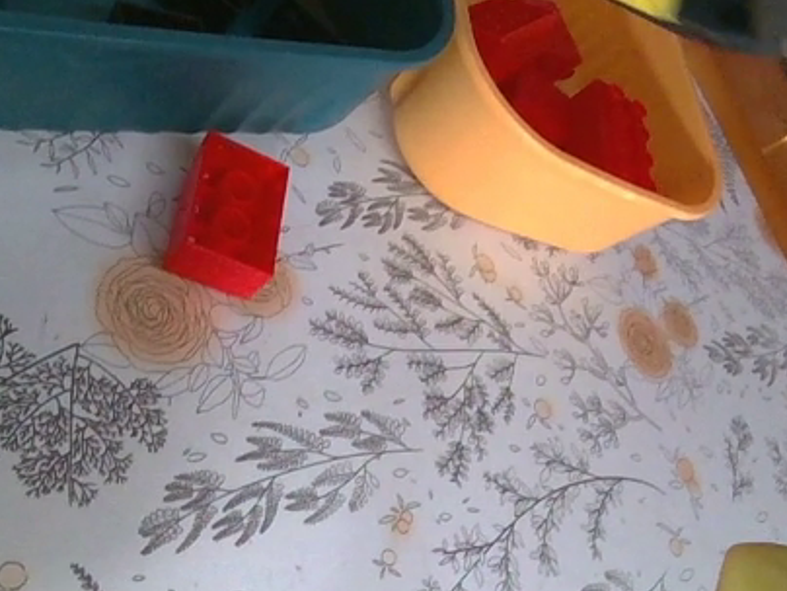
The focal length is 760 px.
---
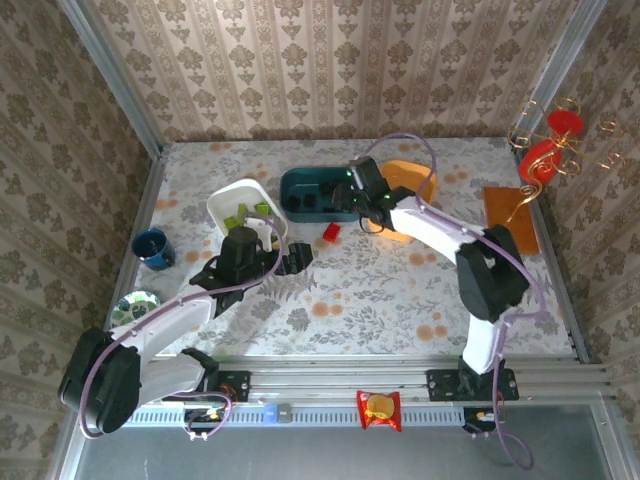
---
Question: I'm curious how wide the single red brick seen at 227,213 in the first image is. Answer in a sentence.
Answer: The single red brick seen at 227,213 in the first image is approximately 1.4 inches in width.

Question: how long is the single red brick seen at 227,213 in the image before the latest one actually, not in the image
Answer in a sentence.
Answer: The estimate for the length of the single red brick seen at 227,213 in the image before the latest one is 2.0 inches.

